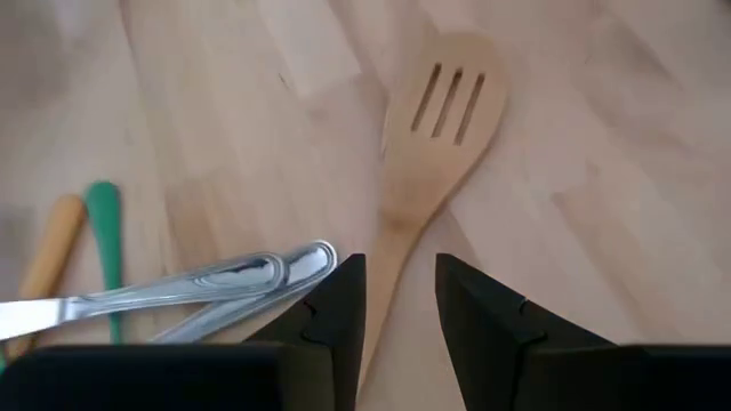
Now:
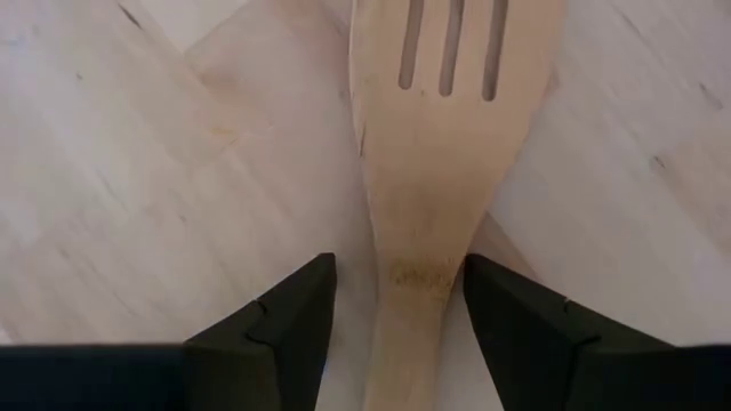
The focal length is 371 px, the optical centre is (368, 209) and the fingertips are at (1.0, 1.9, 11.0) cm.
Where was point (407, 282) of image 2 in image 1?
[394, 225]
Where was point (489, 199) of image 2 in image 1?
[446, 193]
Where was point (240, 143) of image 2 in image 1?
[319, 146]
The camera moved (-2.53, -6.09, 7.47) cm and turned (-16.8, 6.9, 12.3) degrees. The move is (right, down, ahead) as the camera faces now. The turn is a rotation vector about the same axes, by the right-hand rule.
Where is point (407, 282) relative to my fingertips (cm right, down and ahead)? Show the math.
Match in image 1: (394, 225)
Lens distortion: small
With the camera's turn undone = (394, 225) rotated by (16.8, -6.9, -12.3) degrees = (340, 114)
Parallax in y = 114 - 282 = -168 px
Pixels from centre = 114 - 209 = -95 px
Depth = (focal length * move down - pixels from centre * move ahead) / parallax = (371 * (-6.09) - (-95) * 7.47) / (-168) = (-2259.39 - (-709.65)) / (-168) = -1549.74 / (-168) = 9.2 cm
Right of the camera = (x - centre x) * depth / focal length = (407 - 368) * 9.2 / 371 = 1.0 cm
Down from the camera = (y - centre y) * depth / focal length = (282 - 209) * 9.2 / 371 = 1.8 cm
Offset = (right, down, depth) - fingertips = (1.0, 1.8, 9.2) - (1.0, 1.9, 11.0) = (0.0, -0.1, -1.8) cm
Would the fingertips close on that exact spot? yes
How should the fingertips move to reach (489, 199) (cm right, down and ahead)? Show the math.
Match in image 1: (446, 193)
Lens distortion: small
With the camera's turn undone = (446, 193) rotated by (16.8, -6.9, -12.3) degrees = (386, 69)
Parallax in y = 69 - 199 = -130 px
Pixels from centre = 69 - 209 = -140 px
Depth = (focal length * move down - pixels from centre * move ahead) / parallax = (371 * (-6.09) - (-140) * 7.47) / (-130) = (-2259.39 - (-1045.8)) / (-130) = -1213.59 / (-130) = 9.3 cm
Right of the camera = (x - centre x) * depth / focal length = (489 - 368) * 9.3 / 371 = 3.0 cm
Down from the camera = (y - centre y) * depth / focal length = (199 - 209) * 9.3 / 371 = -0.3 cm
Offset = (right, down, depth) - fingertips = (3.0, -0.3, 9.3) - (1.0, 1.9, 11.0) = (2.0, -2.2, -1.7) cm
Would the fingertips close on that exact spot? no
